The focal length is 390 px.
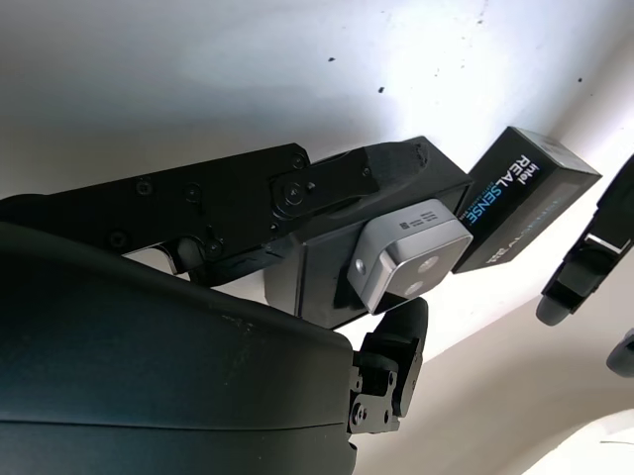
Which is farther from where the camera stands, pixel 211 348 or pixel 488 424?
pixel 488 424

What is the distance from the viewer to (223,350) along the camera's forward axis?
0.064 meters

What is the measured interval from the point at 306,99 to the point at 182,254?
0.081 meters

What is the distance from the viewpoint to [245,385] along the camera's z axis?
6.7 centimetres

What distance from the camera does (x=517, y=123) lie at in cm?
23.3

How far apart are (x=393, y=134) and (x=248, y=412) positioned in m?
0.145

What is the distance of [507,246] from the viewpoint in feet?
0.910

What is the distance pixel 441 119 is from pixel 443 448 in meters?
0.813

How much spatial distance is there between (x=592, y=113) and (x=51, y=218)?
33.2 centimetres

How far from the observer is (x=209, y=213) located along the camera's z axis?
8.3 centimetres

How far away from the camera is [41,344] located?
0.046 m

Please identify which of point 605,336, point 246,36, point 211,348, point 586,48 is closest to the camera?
point 211,348

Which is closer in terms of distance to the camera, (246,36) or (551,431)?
(246,36)

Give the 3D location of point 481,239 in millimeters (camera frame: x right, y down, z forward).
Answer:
(99, 1, 245)

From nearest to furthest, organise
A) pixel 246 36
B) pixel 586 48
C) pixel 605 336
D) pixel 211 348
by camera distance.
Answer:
pixel 211 348 < pixel 246 36 < pixel 586 48 < pixel 605 336

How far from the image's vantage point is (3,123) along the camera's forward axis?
0.100 m

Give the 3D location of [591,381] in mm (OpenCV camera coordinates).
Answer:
(568, 306, 823)

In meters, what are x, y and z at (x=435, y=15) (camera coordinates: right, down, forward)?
(0.041, -0.083, 0.144)

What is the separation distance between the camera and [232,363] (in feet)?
0.215

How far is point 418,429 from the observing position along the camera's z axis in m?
0.796

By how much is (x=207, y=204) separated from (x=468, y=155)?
19.0 centimetres

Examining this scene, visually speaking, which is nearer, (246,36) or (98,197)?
(98,197)

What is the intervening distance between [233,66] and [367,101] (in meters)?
0.060
